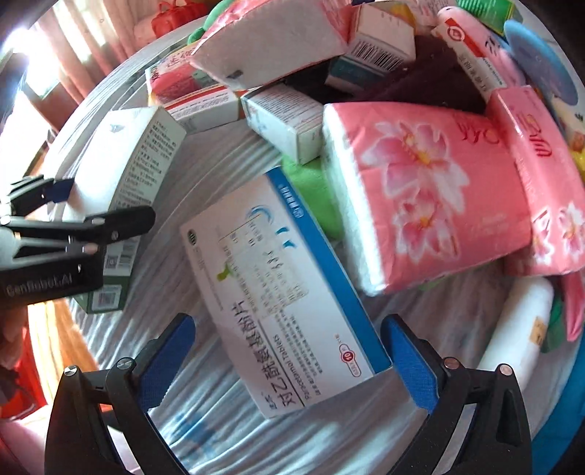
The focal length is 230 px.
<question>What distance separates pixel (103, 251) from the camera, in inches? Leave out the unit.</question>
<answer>3.4</answer>
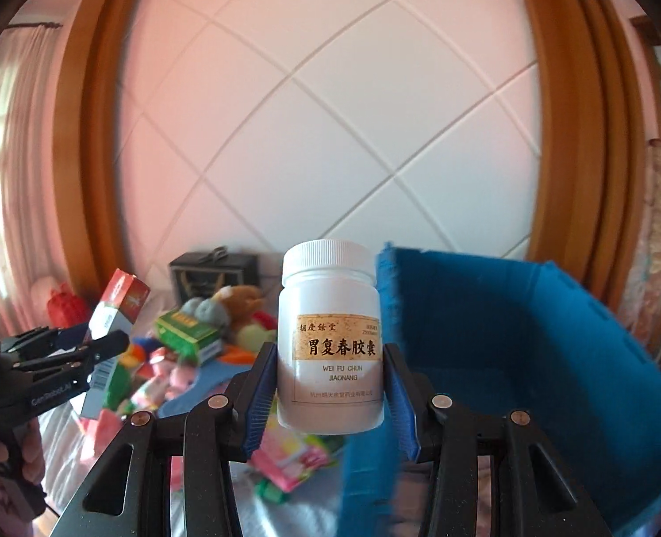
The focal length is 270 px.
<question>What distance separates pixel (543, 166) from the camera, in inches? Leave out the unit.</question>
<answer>21.2</answer>
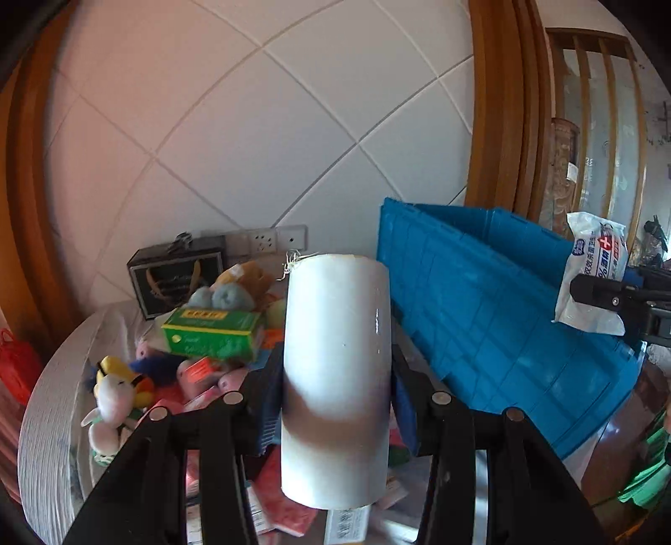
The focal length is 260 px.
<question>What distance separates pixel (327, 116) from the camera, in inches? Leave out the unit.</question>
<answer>24.5</answer>
